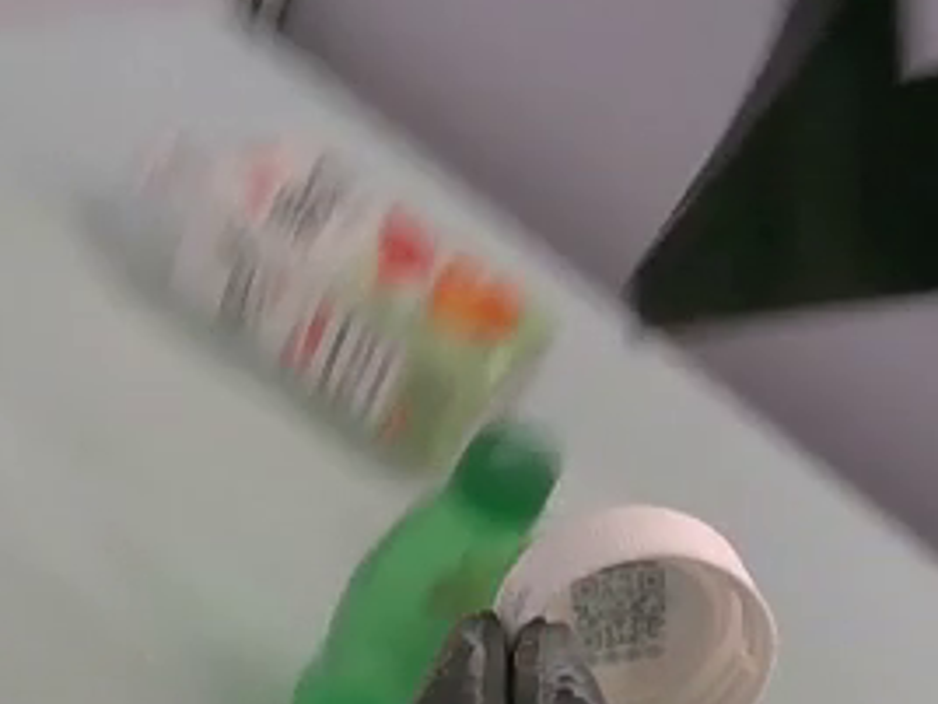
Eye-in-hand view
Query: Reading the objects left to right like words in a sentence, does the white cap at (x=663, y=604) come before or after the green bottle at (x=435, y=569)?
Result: After.
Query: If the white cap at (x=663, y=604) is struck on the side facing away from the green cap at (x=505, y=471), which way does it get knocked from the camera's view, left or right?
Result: Left.
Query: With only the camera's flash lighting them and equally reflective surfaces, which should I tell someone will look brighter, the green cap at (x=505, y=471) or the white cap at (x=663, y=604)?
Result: The white cap.
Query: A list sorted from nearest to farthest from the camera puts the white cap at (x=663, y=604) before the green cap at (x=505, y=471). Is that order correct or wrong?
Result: Correct.
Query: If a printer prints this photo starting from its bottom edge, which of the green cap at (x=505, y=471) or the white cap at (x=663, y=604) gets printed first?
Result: The white cap.
